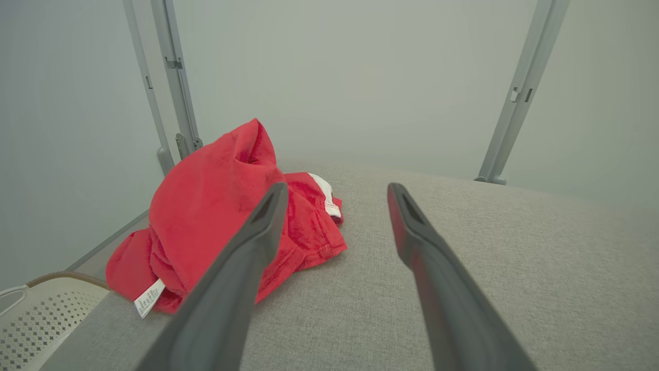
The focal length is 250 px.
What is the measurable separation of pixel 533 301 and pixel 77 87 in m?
0.882

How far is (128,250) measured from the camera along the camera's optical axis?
265 millimetres

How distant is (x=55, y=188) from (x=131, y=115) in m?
0.249

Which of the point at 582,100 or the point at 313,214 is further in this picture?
the point at 582,100

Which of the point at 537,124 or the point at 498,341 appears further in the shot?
the point at 537,124

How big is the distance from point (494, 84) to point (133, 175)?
1020 mm

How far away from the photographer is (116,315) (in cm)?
22.9

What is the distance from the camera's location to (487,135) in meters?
0.693

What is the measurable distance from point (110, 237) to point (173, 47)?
1.945 feet

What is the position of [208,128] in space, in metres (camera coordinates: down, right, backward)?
(-0.175, -0.427, -0.897)

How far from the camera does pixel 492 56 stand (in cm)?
60.4

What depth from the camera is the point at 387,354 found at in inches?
8.03

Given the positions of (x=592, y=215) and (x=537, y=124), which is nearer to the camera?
(x=592, y=215)

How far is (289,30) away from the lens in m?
0.683

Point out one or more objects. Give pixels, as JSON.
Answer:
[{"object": "perforated basket", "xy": [36, 320]}]

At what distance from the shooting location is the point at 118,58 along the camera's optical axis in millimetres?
609

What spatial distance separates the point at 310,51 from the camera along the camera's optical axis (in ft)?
2.284

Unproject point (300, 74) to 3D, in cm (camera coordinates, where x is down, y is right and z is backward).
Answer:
(-30.1, -8.1, -73.3)
